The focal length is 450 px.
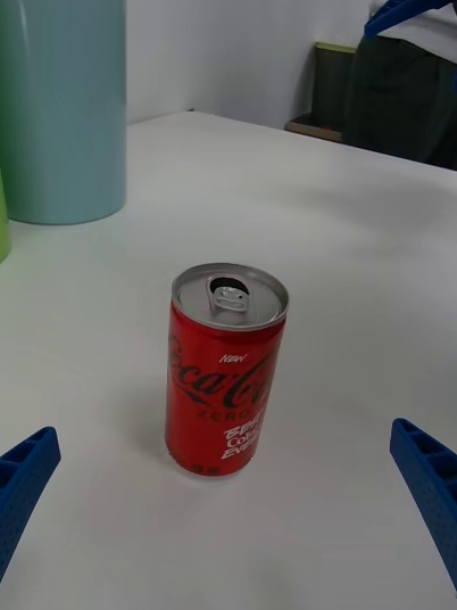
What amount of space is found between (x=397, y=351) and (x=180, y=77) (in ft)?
2.57

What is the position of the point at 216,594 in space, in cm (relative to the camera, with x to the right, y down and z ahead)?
(-0.5, 12.3, 18.7)

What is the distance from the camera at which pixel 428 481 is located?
13.0cm

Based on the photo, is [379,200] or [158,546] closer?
[158,546]

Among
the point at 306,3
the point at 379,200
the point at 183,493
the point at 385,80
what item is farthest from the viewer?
the point at 306,3

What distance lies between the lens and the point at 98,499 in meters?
0.22

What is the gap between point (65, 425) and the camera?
25.5 centimetres

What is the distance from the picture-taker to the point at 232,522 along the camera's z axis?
21.4 cm

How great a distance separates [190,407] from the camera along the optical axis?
207 mm

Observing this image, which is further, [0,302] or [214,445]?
[0,302]

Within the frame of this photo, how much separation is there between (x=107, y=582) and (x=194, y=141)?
698 mm

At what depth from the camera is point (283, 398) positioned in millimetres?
288

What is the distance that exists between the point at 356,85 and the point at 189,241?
0.82 meters

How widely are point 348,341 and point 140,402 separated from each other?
0.17m

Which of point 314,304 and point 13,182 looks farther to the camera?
point 13,182

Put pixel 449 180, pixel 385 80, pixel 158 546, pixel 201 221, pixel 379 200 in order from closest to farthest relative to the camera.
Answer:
pixel 158 546, pixel 201 221, pixel 379 200, pixel 449 180, pixel 385 80

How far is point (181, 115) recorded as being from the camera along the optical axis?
2.971ft

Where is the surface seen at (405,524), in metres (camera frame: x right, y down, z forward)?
(0.089, 0.110, 0.222)

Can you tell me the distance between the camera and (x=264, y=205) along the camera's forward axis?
565 millimetres

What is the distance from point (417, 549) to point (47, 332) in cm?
26.6

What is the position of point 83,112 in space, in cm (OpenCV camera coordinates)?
(-13.3, -17.7, 41.0)

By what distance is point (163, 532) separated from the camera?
207 mm

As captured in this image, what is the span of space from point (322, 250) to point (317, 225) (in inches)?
2.60
